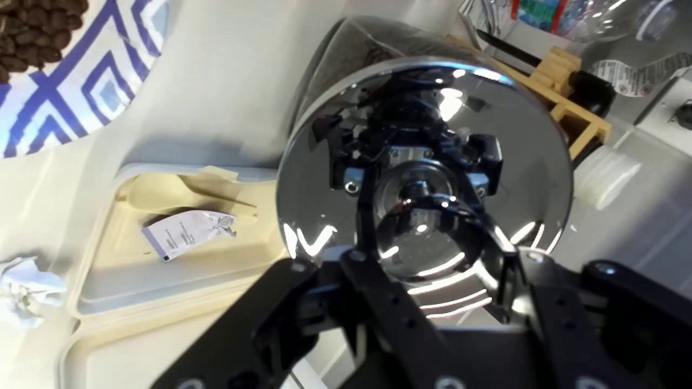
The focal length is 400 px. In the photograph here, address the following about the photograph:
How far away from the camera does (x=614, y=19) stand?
11.36 inches

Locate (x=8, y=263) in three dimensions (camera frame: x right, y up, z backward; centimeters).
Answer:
(-21.9, -4.4, -25.5)

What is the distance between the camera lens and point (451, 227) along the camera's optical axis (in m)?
0.163

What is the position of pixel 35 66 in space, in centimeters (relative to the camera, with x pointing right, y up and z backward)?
(-15.5, 6.4, -19.6)

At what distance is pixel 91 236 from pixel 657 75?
1.801 ft

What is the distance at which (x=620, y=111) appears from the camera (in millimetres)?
484

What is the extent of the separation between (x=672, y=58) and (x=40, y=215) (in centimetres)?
58.5

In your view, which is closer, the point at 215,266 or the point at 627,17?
the point at 627,17

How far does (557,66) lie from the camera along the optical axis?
1.338 feet

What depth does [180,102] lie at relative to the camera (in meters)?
0.272

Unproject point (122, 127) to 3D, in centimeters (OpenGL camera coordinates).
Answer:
(-14.6, 4.4, -25.5)

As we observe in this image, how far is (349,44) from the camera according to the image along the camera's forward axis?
0.290 m

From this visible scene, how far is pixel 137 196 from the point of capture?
28.5cm

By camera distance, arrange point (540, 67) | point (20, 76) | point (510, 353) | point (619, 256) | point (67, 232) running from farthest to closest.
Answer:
point (619, 256)
point (540, 67)
point (67, 232)
point (20, 76)
point (510, 353)

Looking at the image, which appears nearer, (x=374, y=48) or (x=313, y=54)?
(x=374, y=48)

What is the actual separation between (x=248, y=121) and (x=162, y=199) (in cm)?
9.1

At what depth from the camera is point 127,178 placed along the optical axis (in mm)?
258

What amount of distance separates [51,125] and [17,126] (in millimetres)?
14

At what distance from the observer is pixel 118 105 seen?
210mm

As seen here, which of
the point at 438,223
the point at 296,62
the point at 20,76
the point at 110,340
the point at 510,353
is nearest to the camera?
the point at 510,353

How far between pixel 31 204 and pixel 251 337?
0.235 meters

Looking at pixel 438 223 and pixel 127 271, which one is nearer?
pixel 438 223

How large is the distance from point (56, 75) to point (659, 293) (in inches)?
10.37
